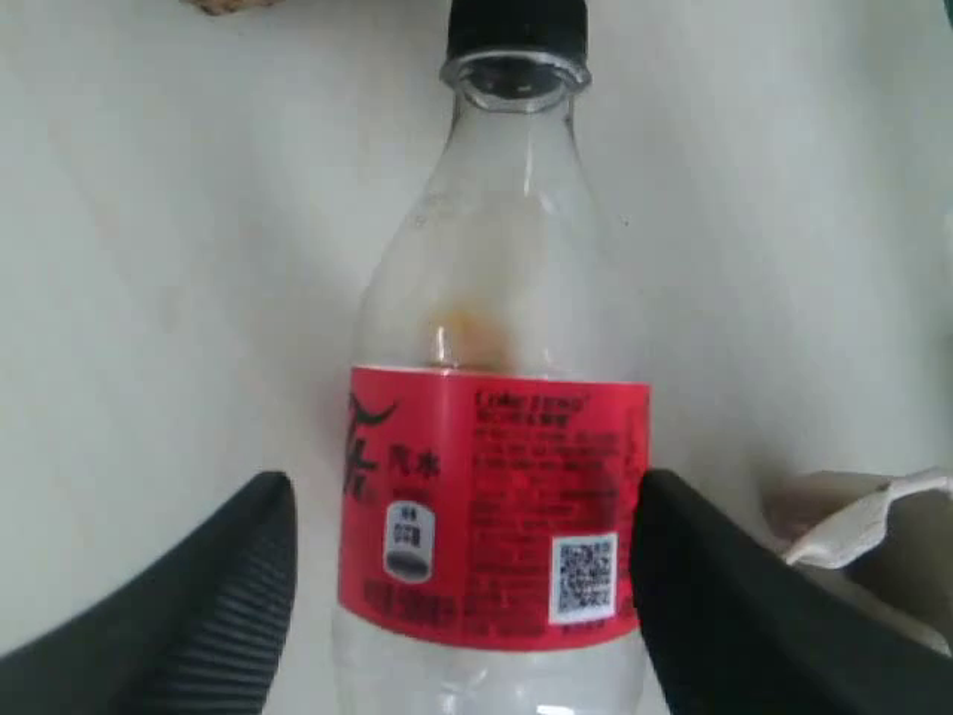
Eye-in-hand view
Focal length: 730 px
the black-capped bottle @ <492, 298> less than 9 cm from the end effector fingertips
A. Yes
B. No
A
